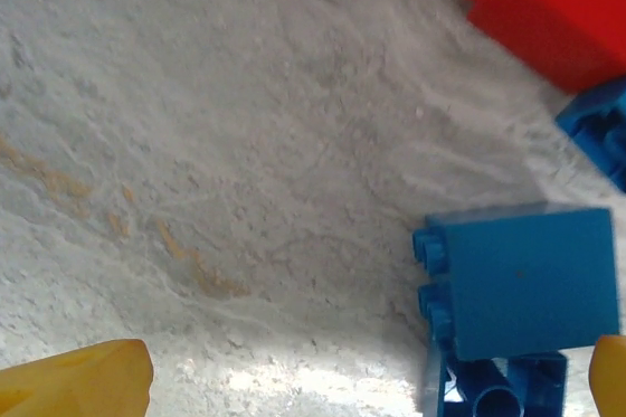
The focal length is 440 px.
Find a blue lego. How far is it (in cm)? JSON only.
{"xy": [524, 278], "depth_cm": 9.9}
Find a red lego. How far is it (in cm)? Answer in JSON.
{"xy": [578, 1], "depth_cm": 9.8}
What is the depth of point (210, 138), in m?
0.127
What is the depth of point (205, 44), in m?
0.127
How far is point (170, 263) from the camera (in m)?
0.128
